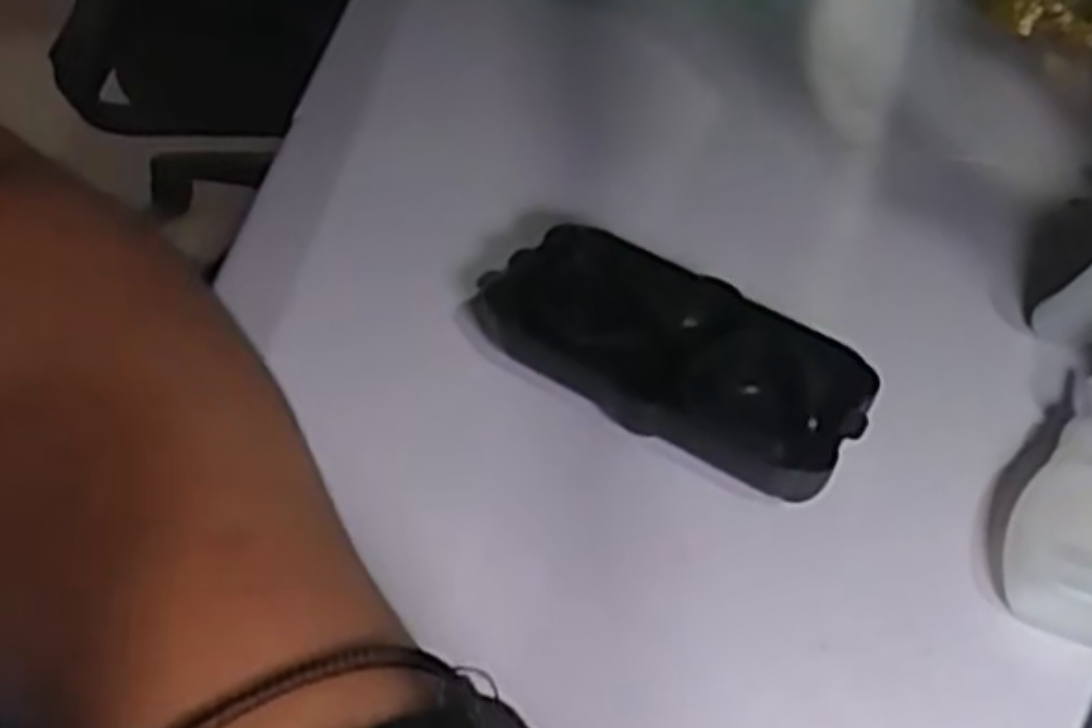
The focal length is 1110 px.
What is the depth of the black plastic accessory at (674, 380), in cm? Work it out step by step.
Opposite edges: (481, 276), (839, 454)
Actual size ≈ 11.8 cm
Size in the image = sqrt((839 - 481)^2 + (454 - 276)^2) = 400 px
Depth = focal length * actual size / size in the image = 1110 * 11.8 / 400 = 32.7 cm
